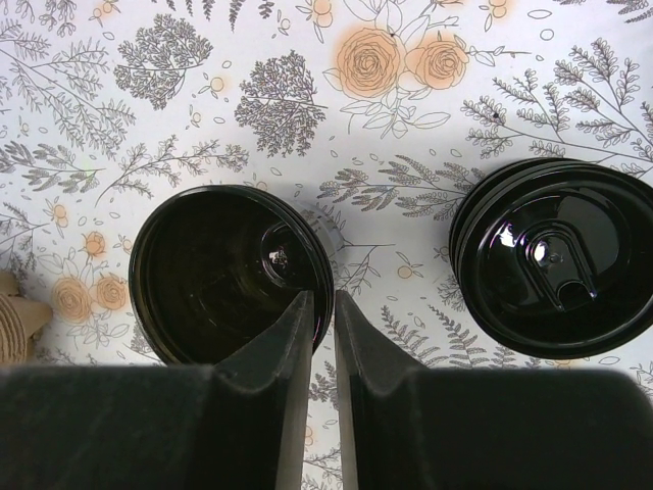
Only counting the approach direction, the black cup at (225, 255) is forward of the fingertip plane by 50 mm.
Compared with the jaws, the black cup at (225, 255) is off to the left.
